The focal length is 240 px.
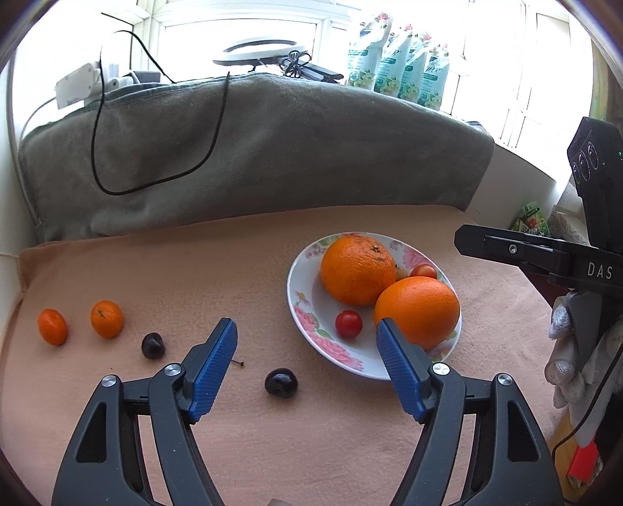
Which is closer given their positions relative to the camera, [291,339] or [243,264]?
[291,339]

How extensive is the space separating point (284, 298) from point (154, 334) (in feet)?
0.434

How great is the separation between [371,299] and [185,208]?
9.13 inches

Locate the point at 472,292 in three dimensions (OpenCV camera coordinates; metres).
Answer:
(0.223, 0.045, 0.265)

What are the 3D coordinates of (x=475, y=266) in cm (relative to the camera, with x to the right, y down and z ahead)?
(26.5, 1.2, 30.9)

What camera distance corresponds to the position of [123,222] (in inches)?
9.77

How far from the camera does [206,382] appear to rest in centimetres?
7.3

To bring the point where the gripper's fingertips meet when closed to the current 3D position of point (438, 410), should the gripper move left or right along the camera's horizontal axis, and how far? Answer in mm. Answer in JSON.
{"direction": "right", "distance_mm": 39}

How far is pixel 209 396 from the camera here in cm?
7.3

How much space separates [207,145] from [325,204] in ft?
0.596

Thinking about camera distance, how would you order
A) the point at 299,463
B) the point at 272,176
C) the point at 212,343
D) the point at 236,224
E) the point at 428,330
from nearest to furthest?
the point at 212,343 → the point at 299,463 → the point at 428,330 → the point at 272,176 → the point at 236,224

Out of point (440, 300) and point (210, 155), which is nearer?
point (440, 300)

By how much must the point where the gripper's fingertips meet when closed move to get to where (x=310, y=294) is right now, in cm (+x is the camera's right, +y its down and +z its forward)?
(0.3, -0.1, 9.4)

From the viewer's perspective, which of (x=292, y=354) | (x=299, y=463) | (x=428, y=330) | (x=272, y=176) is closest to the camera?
(x=299, y=463)

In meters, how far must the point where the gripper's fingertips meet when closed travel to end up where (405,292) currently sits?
0.092

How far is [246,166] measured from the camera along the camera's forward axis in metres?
0.249

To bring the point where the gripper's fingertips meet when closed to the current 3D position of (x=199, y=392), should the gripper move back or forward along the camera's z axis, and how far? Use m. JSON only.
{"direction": "back", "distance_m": 0.063}

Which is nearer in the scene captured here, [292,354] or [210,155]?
[292,354]

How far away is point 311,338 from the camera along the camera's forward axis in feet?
0.575

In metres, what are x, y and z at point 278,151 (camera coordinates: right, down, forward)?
(-0.032, -0.121, 0.251)

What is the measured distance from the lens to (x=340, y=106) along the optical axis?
0.243 m

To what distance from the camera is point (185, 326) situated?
0.199 m

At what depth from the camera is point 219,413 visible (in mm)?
147

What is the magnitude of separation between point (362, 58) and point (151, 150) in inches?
16.72

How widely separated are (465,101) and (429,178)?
131.1 centimetres

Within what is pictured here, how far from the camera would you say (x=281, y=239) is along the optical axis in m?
0.299

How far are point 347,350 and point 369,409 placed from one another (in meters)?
0.054
